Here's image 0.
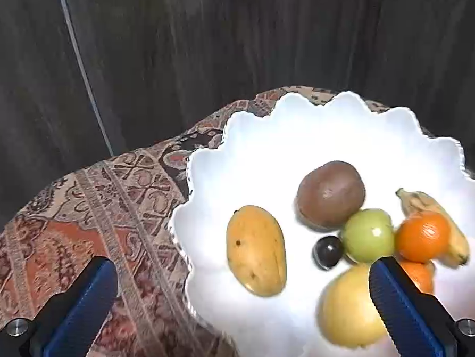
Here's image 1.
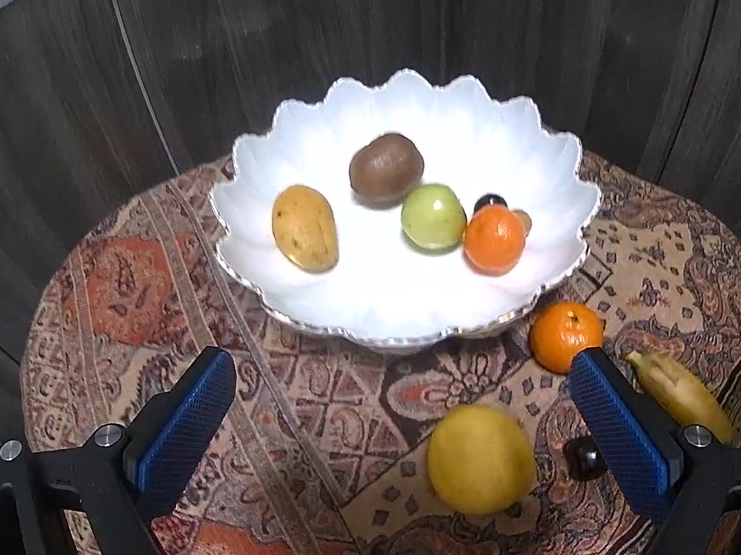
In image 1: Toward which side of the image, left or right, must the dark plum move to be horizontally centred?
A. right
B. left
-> B
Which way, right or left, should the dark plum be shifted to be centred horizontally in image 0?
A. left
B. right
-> A
